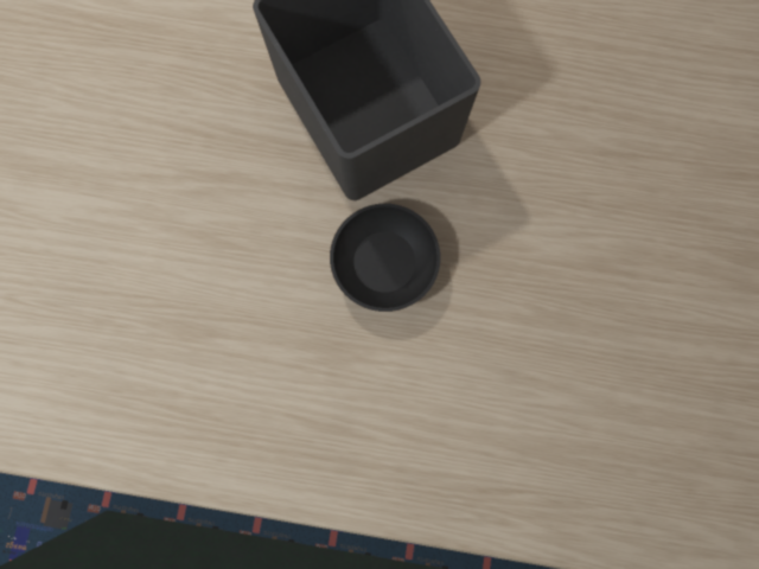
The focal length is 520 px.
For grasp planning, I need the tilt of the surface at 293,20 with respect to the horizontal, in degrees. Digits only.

90

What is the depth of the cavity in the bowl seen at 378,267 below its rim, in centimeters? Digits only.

2.2

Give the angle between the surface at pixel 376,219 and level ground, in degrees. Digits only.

48

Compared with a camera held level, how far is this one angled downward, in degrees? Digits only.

81

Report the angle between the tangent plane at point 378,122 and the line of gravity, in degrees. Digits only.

90

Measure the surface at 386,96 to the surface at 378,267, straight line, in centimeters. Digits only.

16.5

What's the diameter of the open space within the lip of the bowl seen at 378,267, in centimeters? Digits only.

8.9

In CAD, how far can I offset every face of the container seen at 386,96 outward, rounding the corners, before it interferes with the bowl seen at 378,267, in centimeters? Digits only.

1.6

